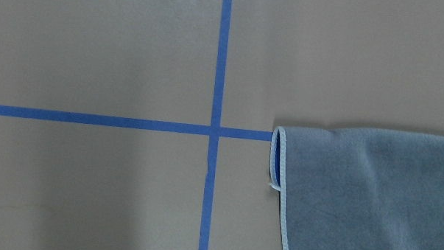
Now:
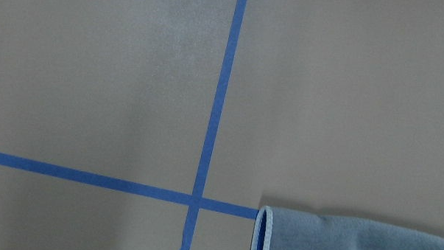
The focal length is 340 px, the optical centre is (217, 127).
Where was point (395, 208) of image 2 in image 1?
[401, 115]
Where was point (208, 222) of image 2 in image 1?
[228, 148]
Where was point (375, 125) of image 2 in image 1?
[375, 39]
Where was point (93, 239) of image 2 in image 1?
[130, 173]
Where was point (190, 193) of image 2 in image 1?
[209, 124]
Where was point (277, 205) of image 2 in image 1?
[289, 125]
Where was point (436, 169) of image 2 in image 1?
[439, 75]
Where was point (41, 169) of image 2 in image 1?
[75, 120]
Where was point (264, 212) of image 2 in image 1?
[278, 132]
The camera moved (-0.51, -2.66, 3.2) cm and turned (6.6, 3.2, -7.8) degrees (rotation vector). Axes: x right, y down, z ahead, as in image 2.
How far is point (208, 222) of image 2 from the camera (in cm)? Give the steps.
In image 1: (228, 148)
Lens distortion: small
With the camera's turn undone = (228, 148) rotated by (-6.6, -3.2, 7.8) degrees = (203, 188)
Shift in y = 188 - 222 = -34 px
Pixels from centre = 188 - 127 = 61 px
Depth = (focal length * move down - pixels from centre * move ahead) / shift = (340 * (-2.66) - 61 * 3.2) / (-34) = (-904.4 - 195.2) / (-34) = -1099.6 / (-34) = 32.3 cm
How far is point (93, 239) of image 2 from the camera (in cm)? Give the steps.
In image 1: (130, 173)
Lens distortion: small
With the camera's turn undone = (130, 173) rotated by (-6.6, -3.2, 7.8) degrees = (99, 201)
Shift in y = 201 - 239 = -38 px
Pixels from centre = 201 - 127 = 74 px
Depth = (focal length * move down - pixels from centre * move ahead) / shift = (340 * (-2.66) - 74 * 3.2) / (-38) = (-904.4 - 236.8) / (-38) = -1141.2 / (-38) = 30.0 cm
